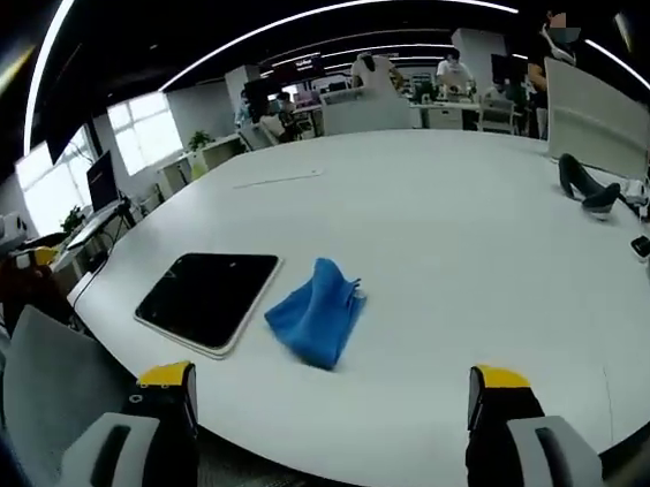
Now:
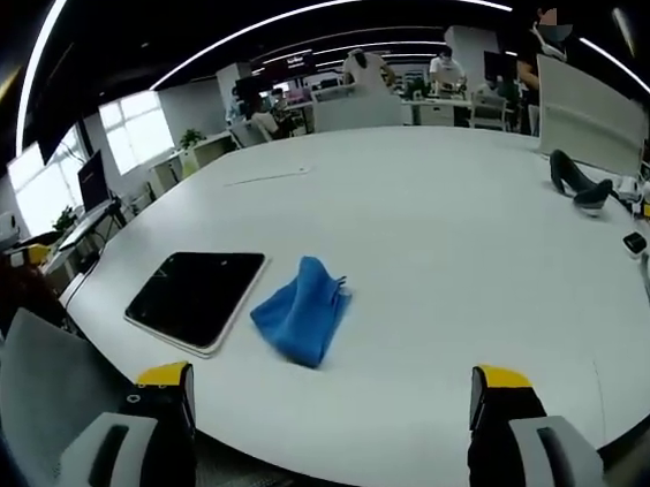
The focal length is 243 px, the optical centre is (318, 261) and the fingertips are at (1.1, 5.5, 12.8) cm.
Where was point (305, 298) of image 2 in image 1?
[321, 300]
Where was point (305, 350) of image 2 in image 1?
[321, 352]
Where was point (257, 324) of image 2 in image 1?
[271, 325]
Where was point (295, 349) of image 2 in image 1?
[310, 350]
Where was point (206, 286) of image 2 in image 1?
[217, 287]
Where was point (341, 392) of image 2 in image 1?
[355, 393]
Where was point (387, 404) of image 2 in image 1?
[400, 406]
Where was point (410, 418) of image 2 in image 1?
[421, 419]
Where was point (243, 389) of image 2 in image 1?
[256, 390]
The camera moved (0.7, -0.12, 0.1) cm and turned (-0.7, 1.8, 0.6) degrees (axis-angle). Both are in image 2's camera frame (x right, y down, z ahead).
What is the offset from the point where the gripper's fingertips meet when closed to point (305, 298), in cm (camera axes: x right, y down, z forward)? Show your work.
Same point in image 1: (321, 300)
Lens distortion: small
With the camera's turn undone = (321, 300) rotated by (0.7, -1.8, -0.6) degrees = (314, 297)
Parallax in x = 314 - 305 = 9 px, too small to triangulate
Depth by eye ≈ 22.5 cm
Right of the camera = (x - centre x) × depth / focal length = (305 - 318) × 22.5 / 243 = -1.2 cm
Down from the camera = (y - centre y) × depth / focal length = (298 - 261) × 22.5 / 243 = 3.4 cm
From the fingertips = (right, down, depth) - fingertips = (-1.2, 3.4, 22.5) - (1.1, 5.5, 12.8) = (-2.3, -2.1, 9.7) cm
Is that point where the fingertips would close? no
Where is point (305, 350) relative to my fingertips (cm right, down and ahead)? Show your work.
Same point in image 1: (321, 352)
Lens distortion: small
With the camera's turn undone = (321, 352) rotated by (0.7, -1.8, -0.6) degrees = (314, 349)
Parallax in x = 314 - 305 = 9 px, too small to triangulate
Depth by eye ≈ 19.4 cm
Right of the camera ≈ -1.0 cm
Down from the camera ≈ 7.5 cm
From the fingertips = (right, down, depth) - fingertips = (-1.0, 7.5, 19.4) - (1.1, 5.5, 12.8) = (-2.1, 2.0, 6.6) cm
Is that point where the fingertips would close? no
